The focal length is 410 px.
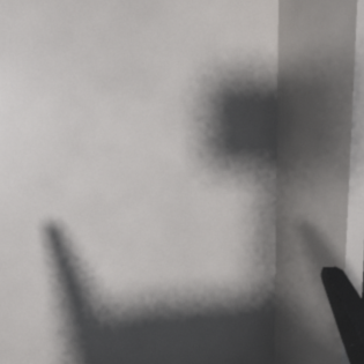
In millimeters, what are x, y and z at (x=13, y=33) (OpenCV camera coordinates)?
(-70, -61, 167)

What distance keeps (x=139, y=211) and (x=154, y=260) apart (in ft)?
0.083

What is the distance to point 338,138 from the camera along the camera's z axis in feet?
0.502

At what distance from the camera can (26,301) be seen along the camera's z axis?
18.6cm

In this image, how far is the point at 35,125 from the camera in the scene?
0.574 ft

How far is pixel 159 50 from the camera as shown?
0.182m

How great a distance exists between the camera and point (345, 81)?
147 mm

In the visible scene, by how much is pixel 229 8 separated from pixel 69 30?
0.234 feet

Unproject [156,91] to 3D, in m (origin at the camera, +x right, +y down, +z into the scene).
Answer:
(-0.012, -0.040, 0.185)

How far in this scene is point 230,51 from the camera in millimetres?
189

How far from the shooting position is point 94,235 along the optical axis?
18.8 centimetres

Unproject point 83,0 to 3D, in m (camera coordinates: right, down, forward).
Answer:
(-0.041, -0.076, 0.172)

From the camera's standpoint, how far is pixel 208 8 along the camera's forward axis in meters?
0.184

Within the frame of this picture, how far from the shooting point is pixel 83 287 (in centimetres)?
19.1
